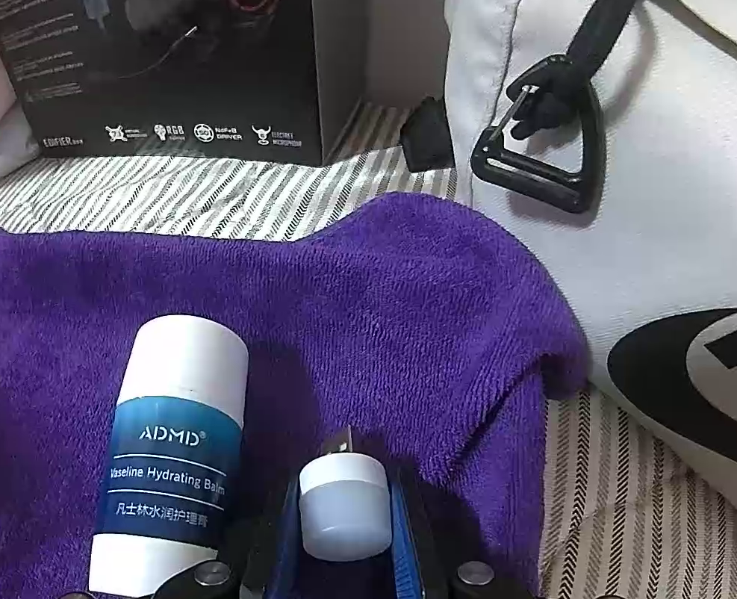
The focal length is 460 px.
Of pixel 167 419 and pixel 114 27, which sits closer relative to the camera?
pixel 167 419

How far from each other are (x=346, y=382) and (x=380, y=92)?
0.699 ft

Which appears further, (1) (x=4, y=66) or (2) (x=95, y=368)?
(1) (x=4, y=66)

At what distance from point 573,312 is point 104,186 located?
0.25 m

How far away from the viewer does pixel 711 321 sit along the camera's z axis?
0.09 meters

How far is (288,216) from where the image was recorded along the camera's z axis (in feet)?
0.68

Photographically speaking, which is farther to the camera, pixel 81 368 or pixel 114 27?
pixel 114 27

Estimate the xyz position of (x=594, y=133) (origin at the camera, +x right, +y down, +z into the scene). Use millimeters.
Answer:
(53, -41, 94)

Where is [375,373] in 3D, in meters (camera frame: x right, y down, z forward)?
(0.002, 0.021, 0.130)

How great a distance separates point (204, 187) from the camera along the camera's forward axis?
0.22m

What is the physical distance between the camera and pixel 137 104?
0.22 metres

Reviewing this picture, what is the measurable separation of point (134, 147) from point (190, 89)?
0.06 metres

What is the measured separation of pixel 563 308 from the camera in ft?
0.37

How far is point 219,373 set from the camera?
0.11 metres

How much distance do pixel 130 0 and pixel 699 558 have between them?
1.070ft

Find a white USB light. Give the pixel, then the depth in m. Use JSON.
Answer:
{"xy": [342, 508], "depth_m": 0.099}

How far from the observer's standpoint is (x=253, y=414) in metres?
0.13

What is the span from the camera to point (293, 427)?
0.424 feet
